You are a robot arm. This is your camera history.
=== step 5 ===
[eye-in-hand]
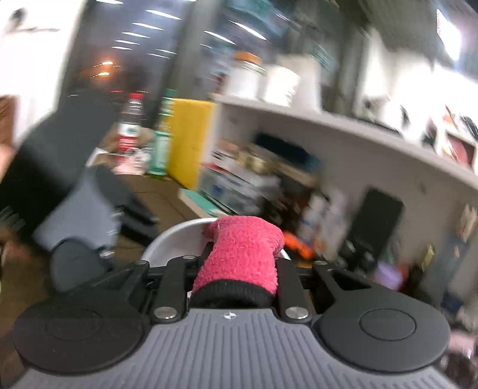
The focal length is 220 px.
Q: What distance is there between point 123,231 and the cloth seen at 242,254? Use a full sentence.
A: As the crow flies, point 123,231 to the cloth seen at 242,254 is 12.9 centimetres.
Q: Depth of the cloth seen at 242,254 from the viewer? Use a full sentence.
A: Relative to the camera, the cloth seen at 242,254 sits at a depth of 8.3 centimetres.
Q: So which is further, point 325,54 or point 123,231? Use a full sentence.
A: Between point 325,54 and point 123,231, the greater distance from the camera belongs to point 325,54.
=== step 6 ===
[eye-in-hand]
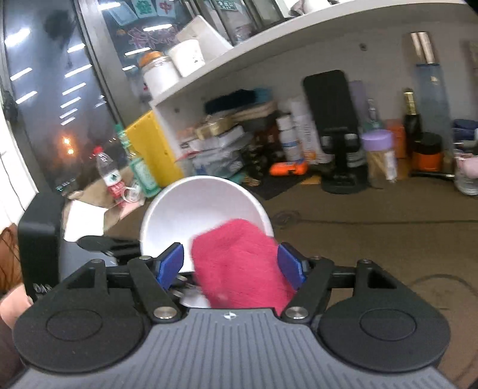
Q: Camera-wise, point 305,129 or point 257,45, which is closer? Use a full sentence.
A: Looking at point 305,129 and point 257,45, what sits nearer the lens is point 257,45.
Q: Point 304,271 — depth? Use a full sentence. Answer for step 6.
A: The estimated depth of point 304,271 from the camera is 9.1 centimetres.
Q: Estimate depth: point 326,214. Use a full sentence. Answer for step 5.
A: The camera sees point 326,214 at a depth of 39.4 centimetres.
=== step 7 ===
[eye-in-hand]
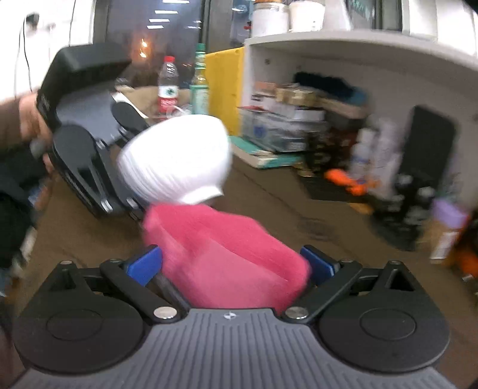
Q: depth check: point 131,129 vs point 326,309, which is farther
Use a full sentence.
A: Looking at point 131,129 and point 326,309, the one further back is point 131,129.
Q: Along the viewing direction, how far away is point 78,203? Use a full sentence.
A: The range from the camera to point 78,203 is 24.3 centimetres.
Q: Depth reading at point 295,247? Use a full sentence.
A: The estimated depth of point 295,247 from the camera is 21.7 centimetres.
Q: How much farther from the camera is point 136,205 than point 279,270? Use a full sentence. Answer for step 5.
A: Relative to the camera, point 136,205 is deeper than point 279,270 by 11.0 centimetres.
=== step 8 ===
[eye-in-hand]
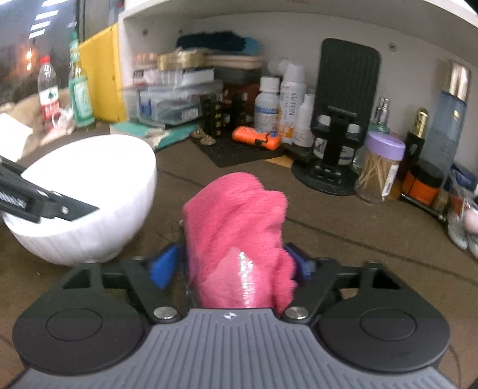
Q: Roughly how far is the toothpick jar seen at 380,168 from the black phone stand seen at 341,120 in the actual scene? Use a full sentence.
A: A straight line from the toothpick jar seen at 380,168 to the black phone stand seen at 341,120 would be 6.8 centimetres long.
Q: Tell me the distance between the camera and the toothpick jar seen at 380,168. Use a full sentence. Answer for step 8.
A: The range from the camera to the toothpick jar seen at 380,168 is 20.1 centimetres.
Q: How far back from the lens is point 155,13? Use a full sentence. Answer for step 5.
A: Point 155,13 has a depth from the camera of 74.1 centimetres.
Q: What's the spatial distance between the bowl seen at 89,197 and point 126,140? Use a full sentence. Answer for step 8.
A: The distance from the bowl seen at 89,197 to point 126,140 is 6.2 centimetres.
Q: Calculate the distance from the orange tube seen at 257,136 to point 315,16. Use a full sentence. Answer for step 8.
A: The actual distance between the orange tube seen at 257,136 and point 315,16 is close to 24.3 centimetres.
